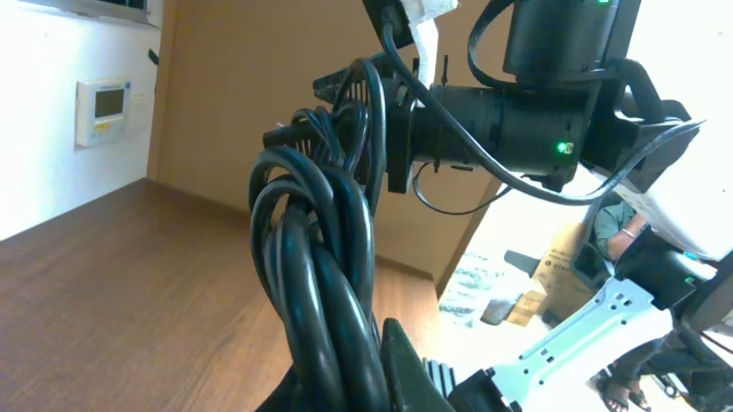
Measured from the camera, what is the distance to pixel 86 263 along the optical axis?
632 millimetres

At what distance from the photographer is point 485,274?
7.616 ft

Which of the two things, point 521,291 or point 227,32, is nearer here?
point 227,32

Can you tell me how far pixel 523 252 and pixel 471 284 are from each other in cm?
62.4

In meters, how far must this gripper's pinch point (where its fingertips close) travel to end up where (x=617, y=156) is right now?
0.24

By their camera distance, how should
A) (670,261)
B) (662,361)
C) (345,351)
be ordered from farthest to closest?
(662,361)
(670,261)
(345,351)

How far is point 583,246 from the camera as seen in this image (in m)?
2.50

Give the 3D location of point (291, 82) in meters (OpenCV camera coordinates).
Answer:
(-0.176, -0.288, 0.863)

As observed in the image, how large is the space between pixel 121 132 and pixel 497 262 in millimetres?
2215

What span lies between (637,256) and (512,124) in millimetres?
308

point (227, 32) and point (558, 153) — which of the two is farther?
point (227, 32)

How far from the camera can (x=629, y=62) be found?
0.763 ft

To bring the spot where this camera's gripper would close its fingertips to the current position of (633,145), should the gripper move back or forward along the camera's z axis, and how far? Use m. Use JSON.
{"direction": "forward", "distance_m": 0.145}

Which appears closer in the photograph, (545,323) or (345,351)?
(345,351)

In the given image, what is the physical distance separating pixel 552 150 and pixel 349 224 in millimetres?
208

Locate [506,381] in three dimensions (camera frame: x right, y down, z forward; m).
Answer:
(0.160, 0.201, 0.425)

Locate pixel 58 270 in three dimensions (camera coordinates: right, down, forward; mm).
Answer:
(-502, 104, 599)

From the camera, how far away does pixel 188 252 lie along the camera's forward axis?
75.1 cm

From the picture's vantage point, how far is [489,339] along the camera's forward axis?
245.3 cm

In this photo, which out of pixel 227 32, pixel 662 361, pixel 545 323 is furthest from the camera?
pixel 545 323

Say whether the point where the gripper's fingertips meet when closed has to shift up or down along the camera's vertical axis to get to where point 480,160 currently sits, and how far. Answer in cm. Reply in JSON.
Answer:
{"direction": "up", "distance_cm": 6.3}

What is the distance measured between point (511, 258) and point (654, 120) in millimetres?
2618

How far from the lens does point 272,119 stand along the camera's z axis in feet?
2.94

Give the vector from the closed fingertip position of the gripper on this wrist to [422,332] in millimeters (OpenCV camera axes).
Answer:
(113, 225, 668)

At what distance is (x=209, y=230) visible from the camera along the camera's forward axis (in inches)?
33.24

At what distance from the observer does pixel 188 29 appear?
0.84m

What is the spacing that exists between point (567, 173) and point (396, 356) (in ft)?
0.74
